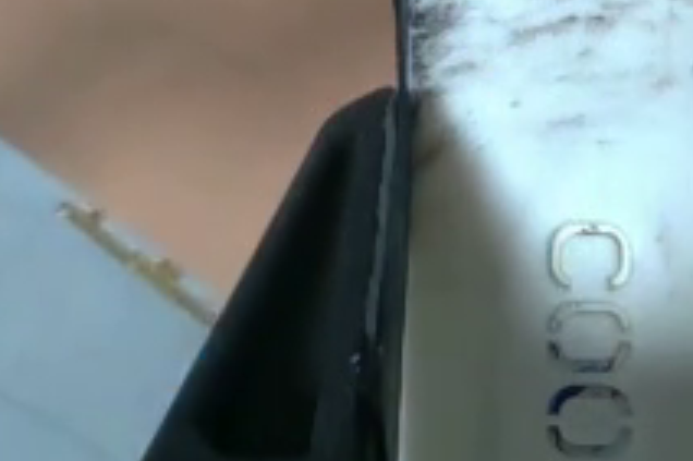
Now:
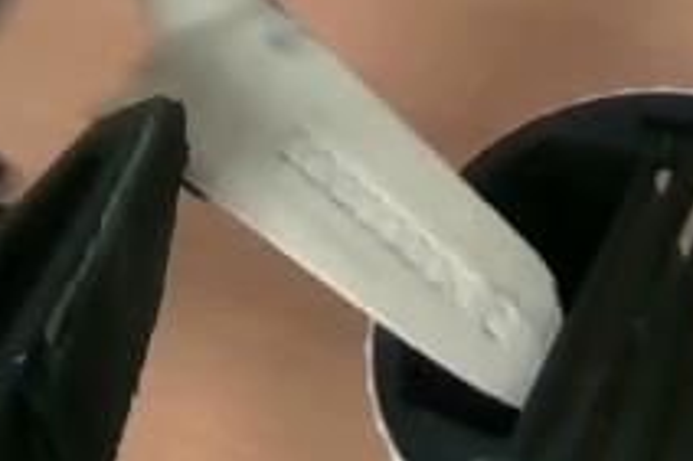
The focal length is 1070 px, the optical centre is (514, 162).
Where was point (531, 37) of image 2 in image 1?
out of view
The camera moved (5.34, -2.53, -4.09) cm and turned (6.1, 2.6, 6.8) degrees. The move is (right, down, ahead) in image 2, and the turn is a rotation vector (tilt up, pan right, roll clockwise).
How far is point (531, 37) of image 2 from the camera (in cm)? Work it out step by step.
Same point in image 1: out of view, so can't triangulate
Depth by eye ≈ 67.2 cm
